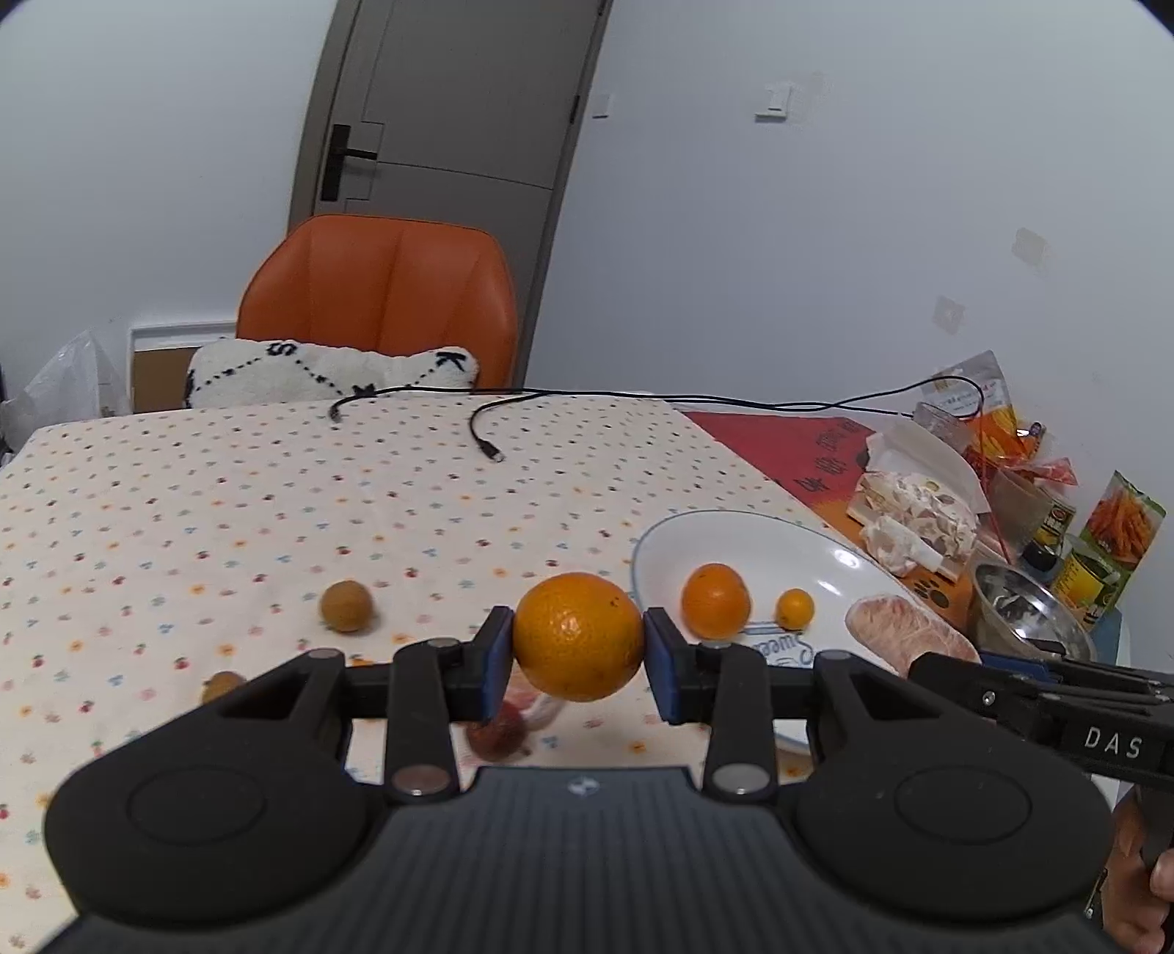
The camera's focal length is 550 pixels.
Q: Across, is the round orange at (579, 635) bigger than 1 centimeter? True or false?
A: true
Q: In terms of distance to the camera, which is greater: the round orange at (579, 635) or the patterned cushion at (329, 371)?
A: The patterned cushion, it's more distant.
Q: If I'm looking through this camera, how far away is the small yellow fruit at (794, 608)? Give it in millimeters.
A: Roughly 310 millimeters.
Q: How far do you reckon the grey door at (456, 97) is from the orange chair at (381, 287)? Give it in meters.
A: My estimate is 0.969 meters.
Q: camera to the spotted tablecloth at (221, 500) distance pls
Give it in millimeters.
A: Estimated at 308 millimeters.
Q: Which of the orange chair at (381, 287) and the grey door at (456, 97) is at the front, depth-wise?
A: The orange chair, by the look of it.
